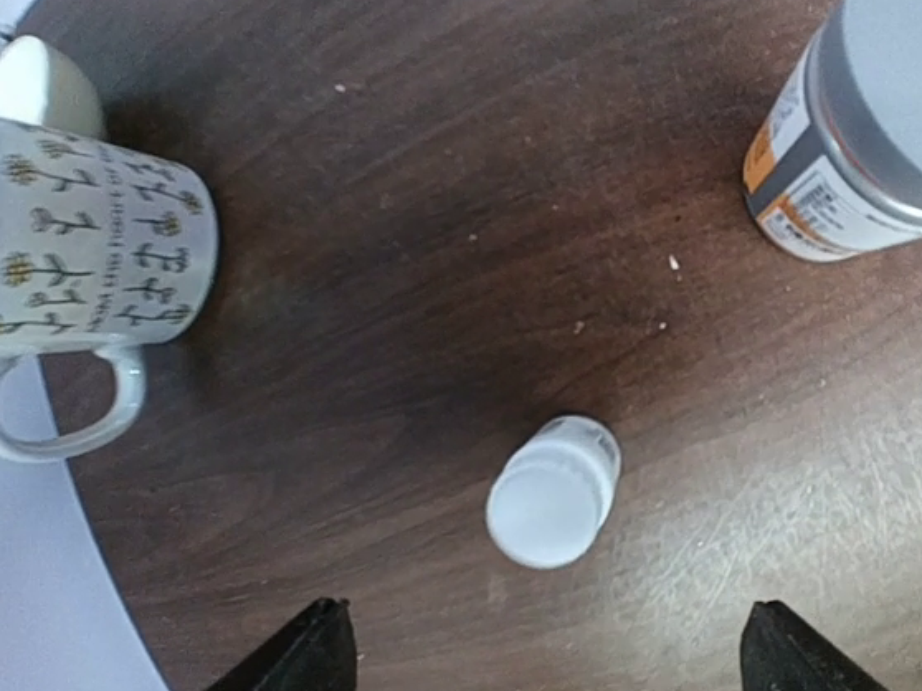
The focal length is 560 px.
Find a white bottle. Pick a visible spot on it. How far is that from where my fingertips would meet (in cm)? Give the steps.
Where the fingertips would meet: at (550, 637), depth ≈ 9.3 cm
White bottle: at (549, 506), depth ≈ 13.7 cm
Forward = object depth − fingertip depth = 13.7 − 9.3 = 4.4 cm
Right of the fingertips ≈ 0.0 cm
Down from the fingertips ≈ -1.3 cm
Total distance = √(forward² + right² + down²) = √(4.4² + 0.0² + (-1.3)²) = 4.6 cm
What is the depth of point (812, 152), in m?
0.102
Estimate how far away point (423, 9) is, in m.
0.196
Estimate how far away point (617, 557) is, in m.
0.194
